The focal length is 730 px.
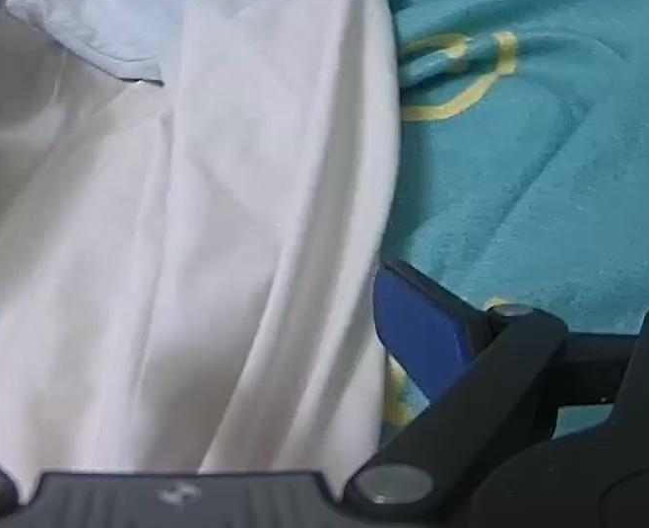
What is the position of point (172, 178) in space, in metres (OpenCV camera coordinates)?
(-0.052, -0.029, 0.247)

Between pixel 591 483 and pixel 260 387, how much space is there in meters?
0.15

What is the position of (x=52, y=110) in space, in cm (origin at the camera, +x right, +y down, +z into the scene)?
(-14.2, -7.9, 36.1)

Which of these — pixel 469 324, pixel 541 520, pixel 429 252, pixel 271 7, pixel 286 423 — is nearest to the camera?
pixel 541 520

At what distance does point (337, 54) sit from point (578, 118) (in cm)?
9.1

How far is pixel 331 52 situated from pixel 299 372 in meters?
0.12

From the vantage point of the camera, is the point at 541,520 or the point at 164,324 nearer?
the point at 541,520

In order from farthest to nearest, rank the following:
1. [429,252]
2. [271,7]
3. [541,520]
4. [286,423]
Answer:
[271,7] → [429,252] → [286,423] → [541,520]

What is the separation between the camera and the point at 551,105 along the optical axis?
25.0cm

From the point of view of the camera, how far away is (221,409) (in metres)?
0.20

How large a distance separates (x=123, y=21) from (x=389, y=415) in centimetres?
26.0

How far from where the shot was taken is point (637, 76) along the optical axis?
0.782 feet

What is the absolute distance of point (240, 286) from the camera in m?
0.22

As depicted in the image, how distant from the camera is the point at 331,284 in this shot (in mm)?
223

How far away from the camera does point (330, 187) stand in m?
0.24

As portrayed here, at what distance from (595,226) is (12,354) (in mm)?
215

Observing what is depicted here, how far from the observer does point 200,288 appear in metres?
0.22

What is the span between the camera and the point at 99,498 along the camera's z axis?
0.192 ft

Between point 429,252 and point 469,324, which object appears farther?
point 429,252

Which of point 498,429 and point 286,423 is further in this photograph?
point 286,423

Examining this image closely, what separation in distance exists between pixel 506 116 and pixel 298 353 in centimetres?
11.4

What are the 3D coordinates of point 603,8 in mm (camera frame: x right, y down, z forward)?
(114, -94, 264)

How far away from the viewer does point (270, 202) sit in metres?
0.24
